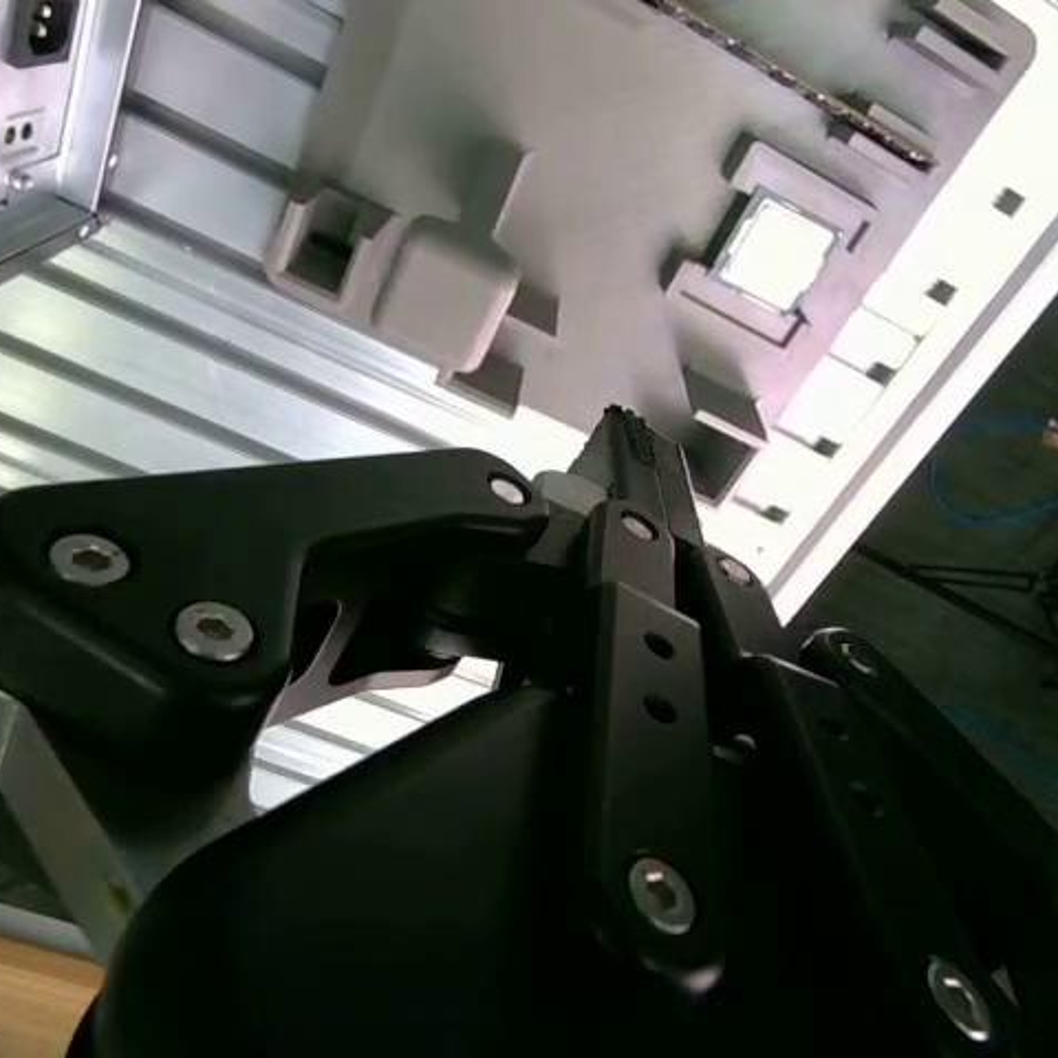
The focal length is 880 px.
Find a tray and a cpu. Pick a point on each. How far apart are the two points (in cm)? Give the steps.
Tray: at (591, 131), depth ≈ 31.7 cm
Cpu: at (779, 247), depth ≈ 32.5 cm
Difference in the image plane ≈ 8.1 cm
Depth difference = 32.5 - 31.7 = 0.8 cm
Straight-line distance = √(difference in the image plane² + depth difference²) = √(8.1² + 0.8²) = 8.1 cm
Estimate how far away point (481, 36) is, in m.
0.30
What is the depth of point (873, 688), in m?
0.12
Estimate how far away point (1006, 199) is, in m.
0.33
